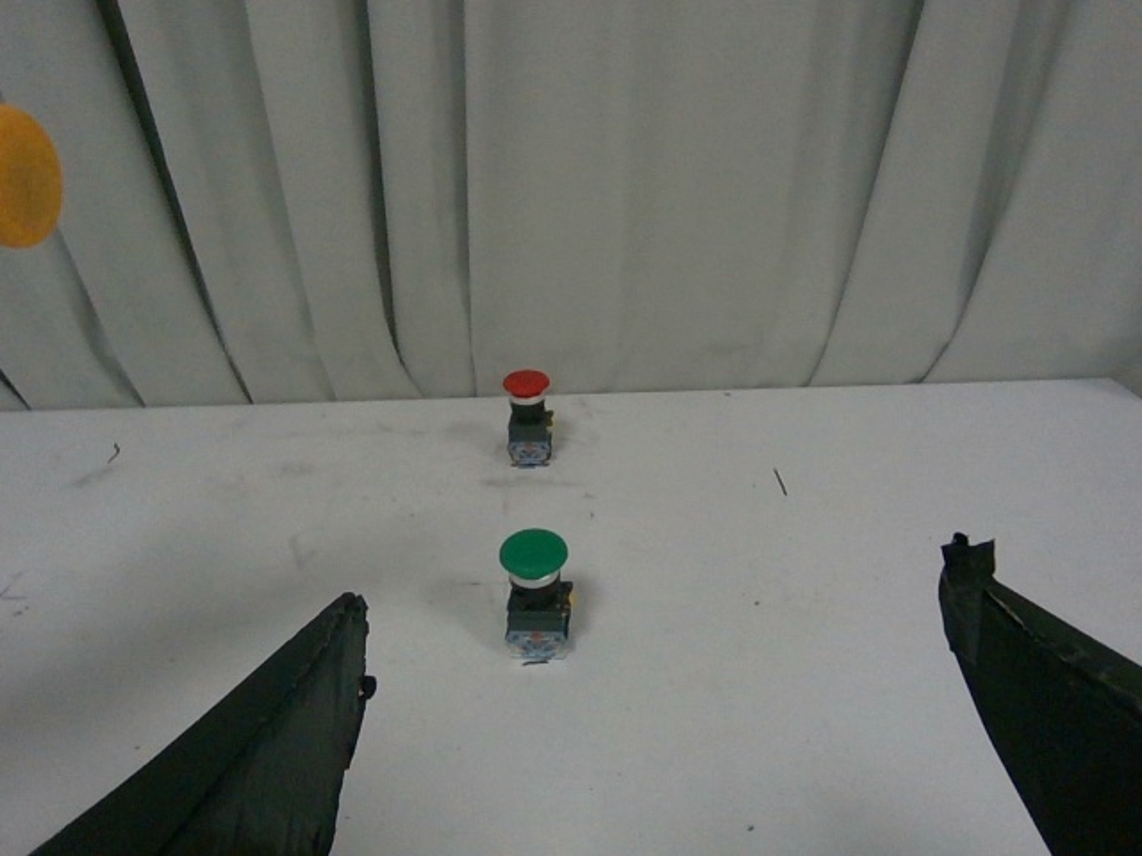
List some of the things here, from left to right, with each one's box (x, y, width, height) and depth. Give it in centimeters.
grey curtain: [0, 0, 1142, 408]; 59.6 cm
green push button: [500, 528, 67, 52]; 39.7 cm

